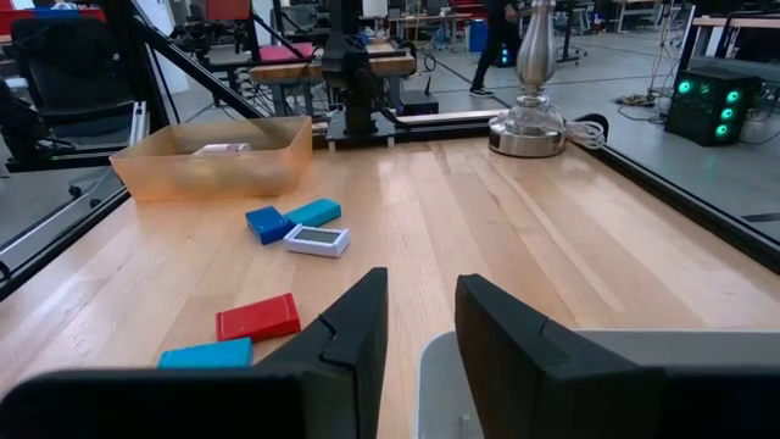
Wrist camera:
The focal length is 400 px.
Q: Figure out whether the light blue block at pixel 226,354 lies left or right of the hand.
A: Left.
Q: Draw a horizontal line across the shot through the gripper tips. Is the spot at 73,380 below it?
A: Yes.
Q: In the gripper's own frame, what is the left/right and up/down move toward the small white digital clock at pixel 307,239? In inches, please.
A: 3.8 inches to the left, then 4.5 inches down.
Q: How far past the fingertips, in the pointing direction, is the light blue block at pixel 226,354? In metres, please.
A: Around 0.128 metres.
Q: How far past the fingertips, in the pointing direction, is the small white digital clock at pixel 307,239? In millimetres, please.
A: Around 289 millimetres.
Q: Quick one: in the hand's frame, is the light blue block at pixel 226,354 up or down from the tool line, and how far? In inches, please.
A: 5.2 inches down.
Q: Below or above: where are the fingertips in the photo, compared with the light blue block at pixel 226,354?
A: Above.
